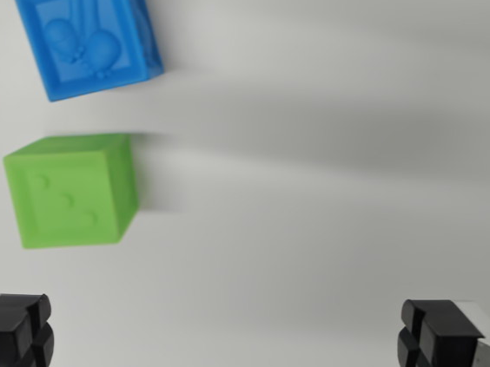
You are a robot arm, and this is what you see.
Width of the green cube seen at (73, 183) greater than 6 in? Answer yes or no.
no
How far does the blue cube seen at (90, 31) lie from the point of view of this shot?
It's 8.6 in away.
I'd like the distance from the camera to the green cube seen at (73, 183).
About 9.3 in from the camera.
